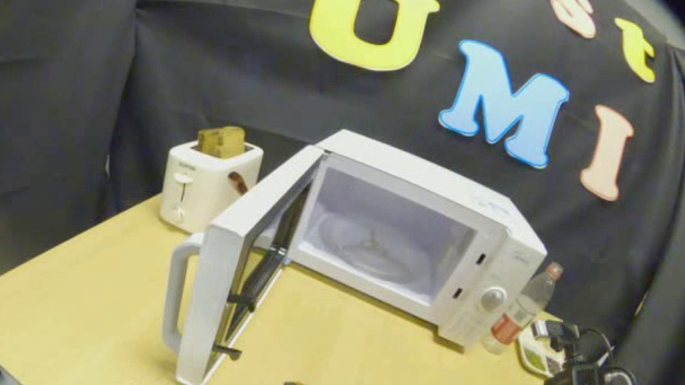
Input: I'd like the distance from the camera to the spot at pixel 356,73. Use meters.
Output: 0.968 meters.
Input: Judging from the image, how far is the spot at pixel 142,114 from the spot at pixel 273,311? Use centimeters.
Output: 84.9 centimeters.
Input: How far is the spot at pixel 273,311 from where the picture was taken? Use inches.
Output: 21.7 inches.
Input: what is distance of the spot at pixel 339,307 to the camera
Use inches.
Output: 24.8 inches.
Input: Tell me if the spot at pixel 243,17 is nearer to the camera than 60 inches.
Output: Yep.
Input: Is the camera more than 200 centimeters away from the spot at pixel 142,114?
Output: Nope.
